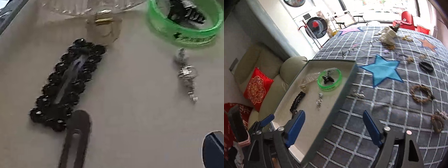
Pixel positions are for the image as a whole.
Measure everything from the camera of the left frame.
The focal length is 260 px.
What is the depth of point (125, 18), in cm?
24.2
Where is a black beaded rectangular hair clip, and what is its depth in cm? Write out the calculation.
Pixel: (68, 86)
Edge pixels: (49, 73), (84, 91)
Size in pixels = √((84 − 49)² + (91 − 73)²) = 39 px
Real size ≈ 2.9 cm
Distance from the camera = focal length × real size / size in pixels = 260 × 2.9 / 39 = 19.3 cm
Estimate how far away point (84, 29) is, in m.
0.232
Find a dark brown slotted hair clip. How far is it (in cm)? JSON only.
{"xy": [72, 156], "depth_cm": 15.9}
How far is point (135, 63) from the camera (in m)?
0.208
